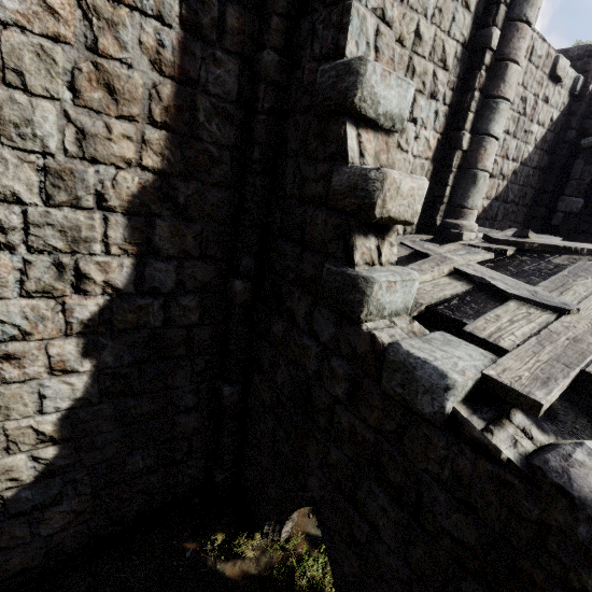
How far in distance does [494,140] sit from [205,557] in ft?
28.6

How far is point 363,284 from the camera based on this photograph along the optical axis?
318 centimetres

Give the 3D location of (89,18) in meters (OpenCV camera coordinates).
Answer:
(-1.83, -2.47, 3.26)

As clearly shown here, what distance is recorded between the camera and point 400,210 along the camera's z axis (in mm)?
3392

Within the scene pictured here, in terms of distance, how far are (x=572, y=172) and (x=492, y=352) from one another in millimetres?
8653

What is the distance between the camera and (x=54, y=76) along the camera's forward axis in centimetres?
324

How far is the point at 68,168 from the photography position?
11.5ft

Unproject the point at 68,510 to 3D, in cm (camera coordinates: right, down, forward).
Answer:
(-303, 288, 460)

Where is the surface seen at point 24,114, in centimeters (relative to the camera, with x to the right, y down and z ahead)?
(-239, -159, 320)

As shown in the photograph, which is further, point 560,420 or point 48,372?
point 560,420

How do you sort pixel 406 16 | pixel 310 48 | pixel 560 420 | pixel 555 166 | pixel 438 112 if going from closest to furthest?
pixel 310 48, pixel 406 16, pixel 438 112, pixel 560 420, pixel 555 166

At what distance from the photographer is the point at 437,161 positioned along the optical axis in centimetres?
677

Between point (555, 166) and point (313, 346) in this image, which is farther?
point (555, 166)

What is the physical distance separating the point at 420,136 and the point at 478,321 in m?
4.21

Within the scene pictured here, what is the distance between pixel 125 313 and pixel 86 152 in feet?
5.81

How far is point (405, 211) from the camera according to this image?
3439 mm

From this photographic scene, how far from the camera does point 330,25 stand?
3.57 metres

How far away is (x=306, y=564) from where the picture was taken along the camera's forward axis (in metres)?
4.87

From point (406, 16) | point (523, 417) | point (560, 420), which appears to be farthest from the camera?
point (560, 420)

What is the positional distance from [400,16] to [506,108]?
276cm

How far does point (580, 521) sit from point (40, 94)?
5.18 metres

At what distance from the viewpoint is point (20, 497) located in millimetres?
4195

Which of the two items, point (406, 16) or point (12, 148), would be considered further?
point (406, 16)
